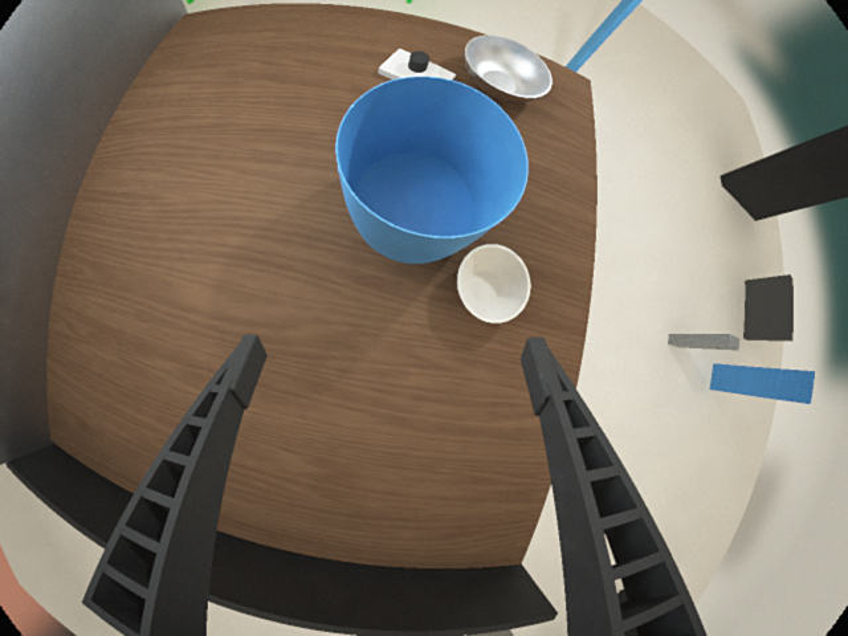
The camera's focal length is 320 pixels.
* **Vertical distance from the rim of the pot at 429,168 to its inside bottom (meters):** 0.167
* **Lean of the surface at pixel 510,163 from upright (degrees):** 0
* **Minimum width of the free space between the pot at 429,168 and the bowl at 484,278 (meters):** 0.011
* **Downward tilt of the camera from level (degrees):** 80
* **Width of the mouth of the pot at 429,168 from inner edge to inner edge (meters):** 0.200
